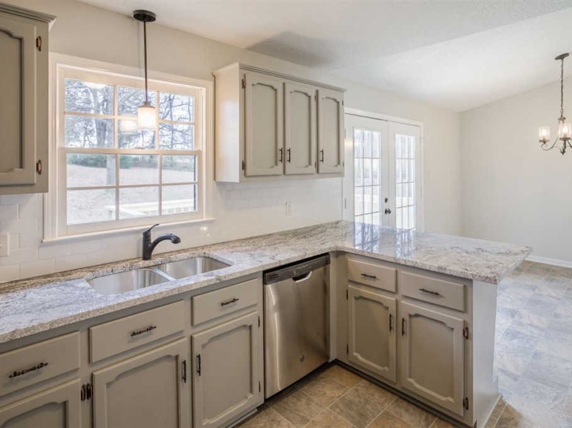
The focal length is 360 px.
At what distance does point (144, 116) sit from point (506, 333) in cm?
344

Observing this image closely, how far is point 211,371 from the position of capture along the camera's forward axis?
1.87 metres

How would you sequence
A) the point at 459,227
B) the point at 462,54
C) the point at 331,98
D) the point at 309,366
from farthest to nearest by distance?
the point at 459,227 → the point at 462,54 → the point at 331,98 → the point at 309,366

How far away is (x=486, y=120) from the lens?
19.2 feet

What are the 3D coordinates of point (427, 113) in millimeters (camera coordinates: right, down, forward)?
(2086, -1477, 5251)

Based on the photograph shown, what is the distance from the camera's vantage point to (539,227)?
547 cm

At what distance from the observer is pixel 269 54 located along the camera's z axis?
2963mm

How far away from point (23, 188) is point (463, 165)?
6349mm

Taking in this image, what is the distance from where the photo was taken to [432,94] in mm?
4848

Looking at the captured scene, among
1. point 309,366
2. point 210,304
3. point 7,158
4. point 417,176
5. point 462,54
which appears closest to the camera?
point 7,158

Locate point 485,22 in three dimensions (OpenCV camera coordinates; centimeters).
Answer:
(135, -130, 242)

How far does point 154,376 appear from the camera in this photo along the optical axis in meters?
1.65

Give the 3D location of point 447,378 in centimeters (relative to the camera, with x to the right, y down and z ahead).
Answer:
(91, 93, 202)

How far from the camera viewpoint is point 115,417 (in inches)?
60.4

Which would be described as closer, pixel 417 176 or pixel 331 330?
pixel 331 330

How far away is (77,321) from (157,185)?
1206 mm

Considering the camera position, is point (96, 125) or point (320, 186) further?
point (320, 186)

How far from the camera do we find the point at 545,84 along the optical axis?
5.22m

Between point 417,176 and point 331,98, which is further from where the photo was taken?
point 417,176

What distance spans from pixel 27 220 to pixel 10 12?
3.20 feet

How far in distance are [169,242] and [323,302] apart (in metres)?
1.14

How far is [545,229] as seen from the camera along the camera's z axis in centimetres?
541

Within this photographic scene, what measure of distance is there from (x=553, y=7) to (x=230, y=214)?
252 cm
